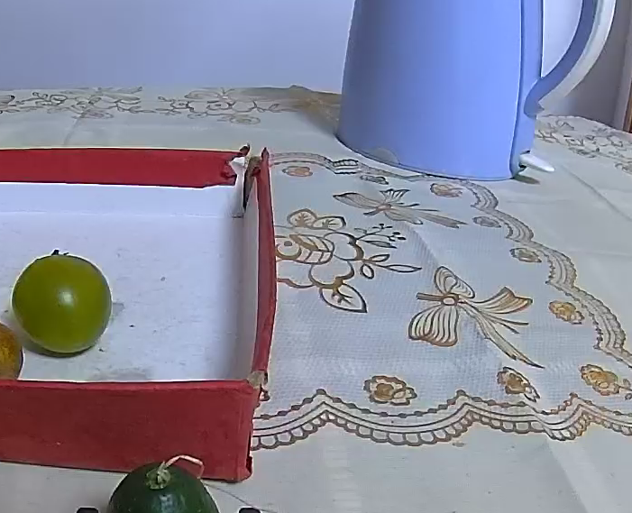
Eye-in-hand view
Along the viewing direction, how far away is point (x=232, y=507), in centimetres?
Close to 17.4 cm.
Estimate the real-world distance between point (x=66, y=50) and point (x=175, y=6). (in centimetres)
~24.2 cm
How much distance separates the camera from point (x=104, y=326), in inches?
Depth: 8.9 in.
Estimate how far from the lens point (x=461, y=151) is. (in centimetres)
Around 48.0 cm.
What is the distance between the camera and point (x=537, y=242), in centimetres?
Point (x=537, y=242) sits about 38.7 cm away.
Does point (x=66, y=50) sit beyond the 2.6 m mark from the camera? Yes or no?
no
